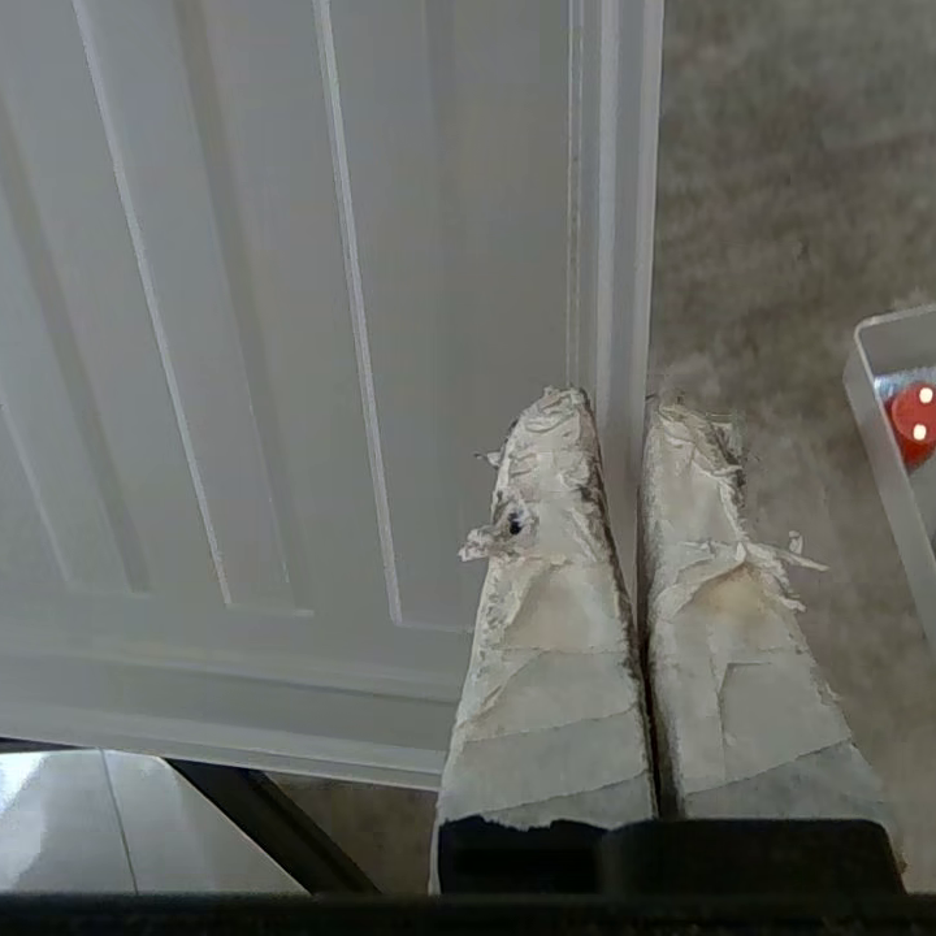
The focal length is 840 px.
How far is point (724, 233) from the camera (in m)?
0.730
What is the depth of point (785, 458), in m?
0.676
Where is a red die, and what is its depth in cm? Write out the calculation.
Pixel: (918, 407)
Edge pixels: (909, 385), (934, 448)
Apparent size = sqrt((934 - 909)^2 + (448 - 385)^2) = 68 px
Actual size: about 5.0 cm
Distance from the camera = focal length * actual size / apparent size = 840 * 5.0 / 68 = 61.8 cm
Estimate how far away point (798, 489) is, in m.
0.669
